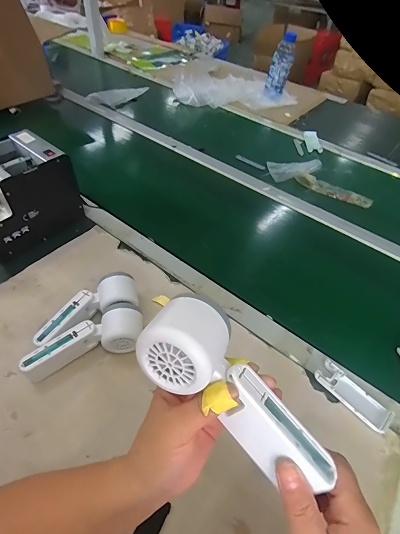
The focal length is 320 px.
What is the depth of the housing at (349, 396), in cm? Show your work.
Edge pixels: (317, 369), (387, 429)
Physical span ~ 12.9 cm
Span in pixels = sqrt((387 - 317)**2 + (429 - 369)**2) = 92 px
Depth = focal length * physical span / span in pixels = 320 * 12.9 / 92 = 44.9 cm
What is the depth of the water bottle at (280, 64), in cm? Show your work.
Edge pixels: (292, 31), (269, 97)
Physical span ~ 24.2 cm
Span in pixels = sqrt((292 - 269)**2 + (97 - 31)**2) = 70 px
Depth = focal length * physical span / span in pixels = 320 * 24.2 / 70 = 110.6 cm
